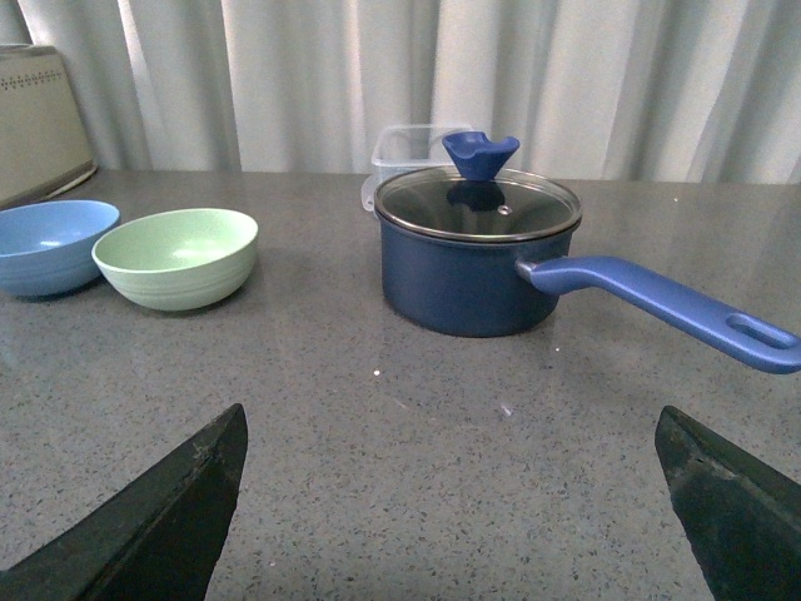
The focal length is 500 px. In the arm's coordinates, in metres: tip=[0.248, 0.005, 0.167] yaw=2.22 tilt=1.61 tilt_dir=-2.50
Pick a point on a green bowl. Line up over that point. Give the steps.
Green bowl: pixel (177, 257)
Spot straight below the gripper: below the picture
Error right in the picture ≈ -0.226 m
Error up in the picture ≈ 0.366 m
Picture right, in the arm's axes = (cos(yaw), sin(yaw)) = (cos(2.22), sin(2.22)) = (-0.605, 0.797)
Picture up, in the arm's axes = (-sin(yaw), cos(yaw)) = (-0.797, -0.605)
Move = error right * picture right + error up * picture up = -0.226 * (-0.605, 0.797) + 0.366 * (-0.797, -0.605) = (-0.155, -0.402) m
Goal = tip + move = (0.248, 0.005) + (-0.155, -0.402) = (0.093, -0.397) m
Distance to move = sqrt((-0.155)^2 + (-0.402)^2) = 0.431 m
Lined up before moving (within 0.02 m)? 0.431 >= 0.02, so no
